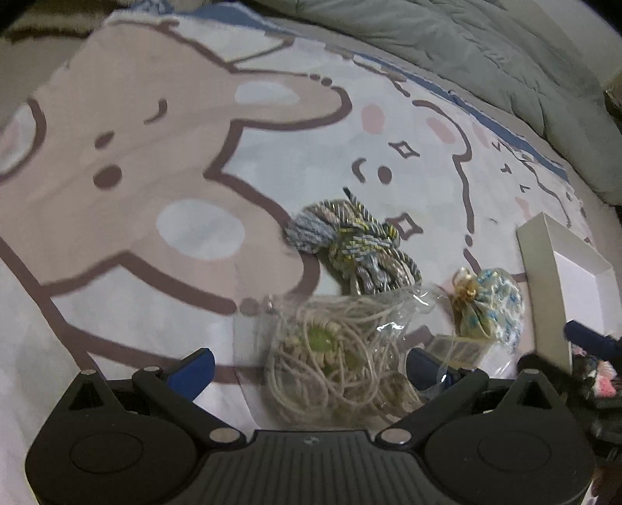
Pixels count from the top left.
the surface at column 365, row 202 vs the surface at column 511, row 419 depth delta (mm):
177
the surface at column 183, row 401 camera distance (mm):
74
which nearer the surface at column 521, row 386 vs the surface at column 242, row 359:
surface at column 521, row 386
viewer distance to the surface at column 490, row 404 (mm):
80
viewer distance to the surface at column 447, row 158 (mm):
294
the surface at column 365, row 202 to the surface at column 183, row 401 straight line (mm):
206
